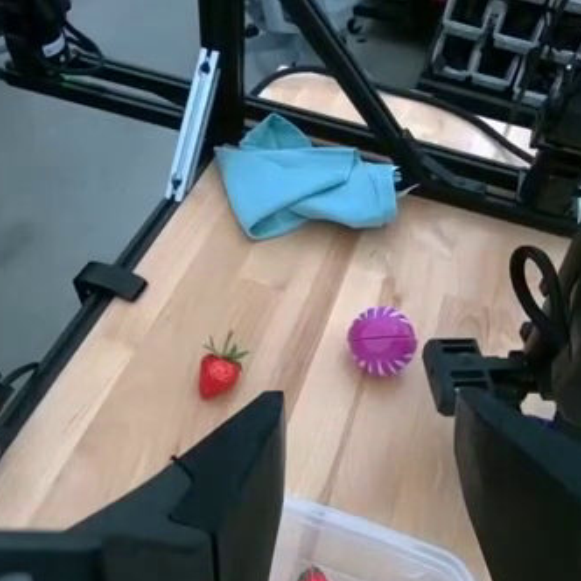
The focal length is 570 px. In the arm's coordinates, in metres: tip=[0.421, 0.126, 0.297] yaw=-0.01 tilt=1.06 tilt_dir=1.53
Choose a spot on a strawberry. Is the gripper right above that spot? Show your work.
Strawberry: at (219, 368)
Where the gripper would land: below the image
Error right in the image ≈ -0.066 m
Error up in the image ≈ 0.193 m
Image right, in the arm's axes = (cos(yaw), sin(yaw)) = (cos(-0.01), sin(-0.01)) = (1.000, -0.010)
Image up, in the arm's axes = (-sin(yaw), cos(yaw)) = (0.010, 1.000)
Move = error right × image right + error up × image up = -0.066 × (1.000, -0.010) + 0.193 × (0.010, 1.000) = (-0.064, 0.194) m
New position = tip + move = (0.421, 0.126) + (-0.064, 0.194) = (0.357, 0.320) m
Distance to move = √((-0.064)² + 0.194²) = 0.204 m
Lined up (within 0.02 m)? 0.204 ≥ 0.02, so no
